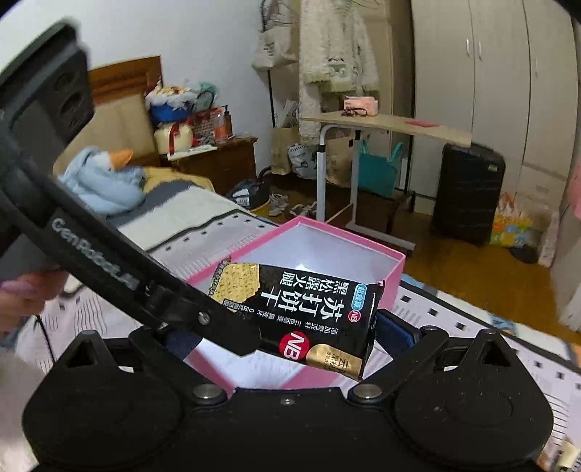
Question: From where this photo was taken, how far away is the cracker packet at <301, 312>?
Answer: Around 0.134 m

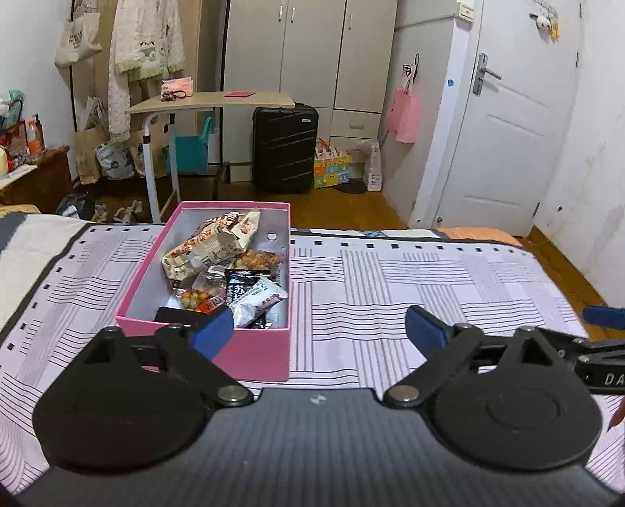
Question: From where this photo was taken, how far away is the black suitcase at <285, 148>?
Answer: Around 1.566 m

